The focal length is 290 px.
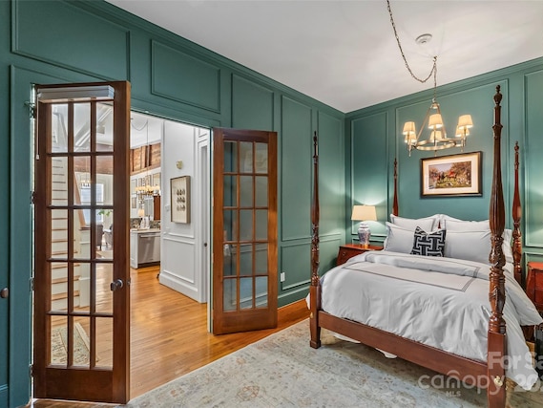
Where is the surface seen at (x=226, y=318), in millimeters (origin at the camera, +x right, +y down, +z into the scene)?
(-478, 1231, 3082)

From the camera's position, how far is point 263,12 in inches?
95.6

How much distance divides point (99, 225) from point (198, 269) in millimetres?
2229

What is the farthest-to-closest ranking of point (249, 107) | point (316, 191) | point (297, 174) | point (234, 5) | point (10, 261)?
point (297, 174), point (249, 107), point (316, 191), point (234, 5), point (10, 261)

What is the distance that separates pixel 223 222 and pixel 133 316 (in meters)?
1.74

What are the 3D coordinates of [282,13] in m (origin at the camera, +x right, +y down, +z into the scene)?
(0.10, -1.62, 2.43)

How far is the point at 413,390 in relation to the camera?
2.07m

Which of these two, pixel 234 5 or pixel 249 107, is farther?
pixel 249 107

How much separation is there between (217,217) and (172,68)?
1513 mm

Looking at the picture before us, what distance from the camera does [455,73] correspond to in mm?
3474

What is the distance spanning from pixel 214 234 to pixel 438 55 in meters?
3.12

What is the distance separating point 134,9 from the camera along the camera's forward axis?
240cm

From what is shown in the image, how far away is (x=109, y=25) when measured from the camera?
2372 millimetres

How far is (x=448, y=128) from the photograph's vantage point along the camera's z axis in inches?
153

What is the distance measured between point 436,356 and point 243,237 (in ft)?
6.77

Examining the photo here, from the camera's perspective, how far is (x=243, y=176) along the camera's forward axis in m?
3.23

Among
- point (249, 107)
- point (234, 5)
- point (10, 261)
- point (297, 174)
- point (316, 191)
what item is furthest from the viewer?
point (297, 174)

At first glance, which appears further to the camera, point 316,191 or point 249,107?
point 249,107

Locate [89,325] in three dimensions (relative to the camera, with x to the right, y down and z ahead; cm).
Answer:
(-128, 85, 205)

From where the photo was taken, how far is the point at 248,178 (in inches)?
128

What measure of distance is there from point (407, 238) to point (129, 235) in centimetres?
304

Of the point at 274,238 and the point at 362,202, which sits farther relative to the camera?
the point at 362,202

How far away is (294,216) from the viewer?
4092 mm
